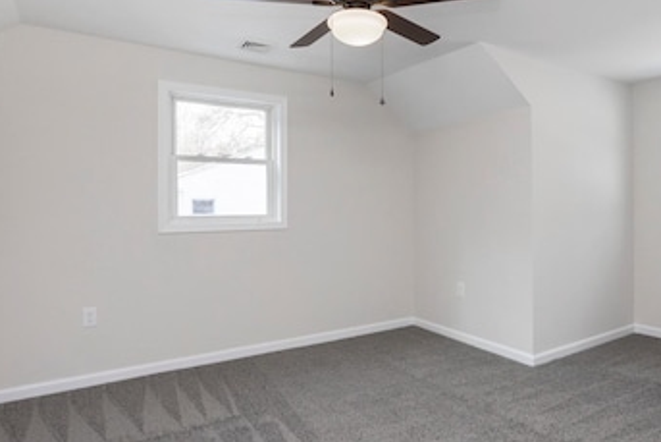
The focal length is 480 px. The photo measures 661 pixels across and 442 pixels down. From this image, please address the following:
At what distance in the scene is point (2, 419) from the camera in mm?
3195

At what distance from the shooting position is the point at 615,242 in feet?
13.5

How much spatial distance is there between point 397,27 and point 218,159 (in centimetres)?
222

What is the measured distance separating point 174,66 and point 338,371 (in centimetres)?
261

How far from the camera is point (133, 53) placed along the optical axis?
12.3ft

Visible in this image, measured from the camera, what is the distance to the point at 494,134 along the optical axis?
3.91 metres

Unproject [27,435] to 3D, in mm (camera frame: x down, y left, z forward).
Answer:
(1161, 1604, 2967)

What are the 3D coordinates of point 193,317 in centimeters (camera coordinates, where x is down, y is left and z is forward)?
(74, 101, 399)

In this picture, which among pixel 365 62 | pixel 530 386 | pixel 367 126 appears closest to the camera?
pixel 530 386

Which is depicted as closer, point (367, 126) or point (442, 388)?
point (442, 388)

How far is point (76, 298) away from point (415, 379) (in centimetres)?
241

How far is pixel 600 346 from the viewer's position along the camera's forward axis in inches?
155

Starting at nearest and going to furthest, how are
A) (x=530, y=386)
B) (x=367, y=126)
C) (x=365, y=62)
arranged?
(x=530, y=386)
(x=365, y=62)
(x=367, y=126)

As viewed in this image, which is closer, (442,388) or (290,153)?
(442,388)

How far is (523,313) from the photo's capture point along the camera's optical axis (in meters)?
3.69

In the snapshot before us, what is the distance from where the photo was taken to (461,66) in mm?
3590

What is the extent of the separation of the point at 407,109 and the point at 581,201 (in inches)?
70.8

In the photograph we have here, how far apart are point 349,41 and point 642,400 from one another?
2811 mm

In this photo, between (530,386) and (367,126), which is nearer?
(530,386)

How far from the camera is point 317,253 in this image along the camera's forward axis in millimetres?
4446

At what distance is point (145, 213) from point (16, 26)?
4.62ft

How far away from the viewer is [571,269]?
3.82m

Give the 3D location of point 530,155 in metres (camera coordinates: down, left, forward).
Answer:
(-0.52, -1.59, 3.58)
